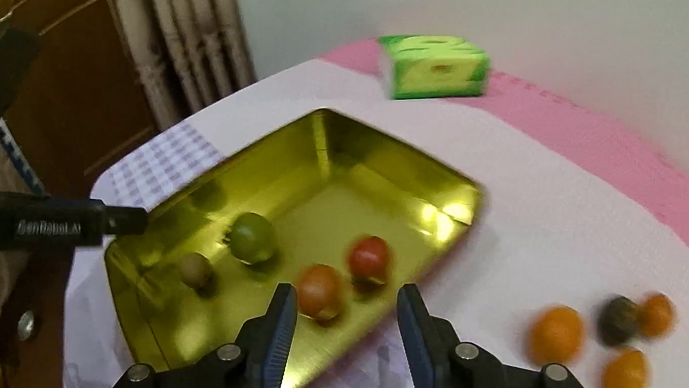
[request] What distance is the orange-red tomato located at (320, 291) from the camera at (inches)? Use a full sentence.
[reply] The orange-red tomato located at (320, 291) lies at roughly 6.9 in from the camera.
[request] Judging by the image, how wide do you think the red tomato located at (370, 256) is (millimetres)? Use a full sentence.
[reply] The breadth of the red tomato located at (370, 256) is about 28 mm.
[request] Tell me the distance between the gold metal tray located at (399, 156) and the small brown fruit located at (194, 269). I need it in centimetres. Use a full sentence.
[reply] The Euclidean distance from the gold metal tray located at (399, 156) to the small brown fruit located at (194, 269) measures 17.5 cm.
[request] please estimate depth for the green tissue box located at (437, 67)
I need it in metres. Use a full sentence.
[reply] The green tissue box located at (437, 67) is at a depth of 0.340 m.
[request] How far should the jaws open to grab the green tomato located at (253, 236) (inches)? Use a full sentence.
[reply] The green tomato located at (253, 236) is roughly 1.4 in across.
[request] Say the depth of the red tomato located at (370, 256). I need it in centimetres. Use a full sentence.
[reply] The red tomato located at (370, 256) has a depth from the camera of 19.2 cm.
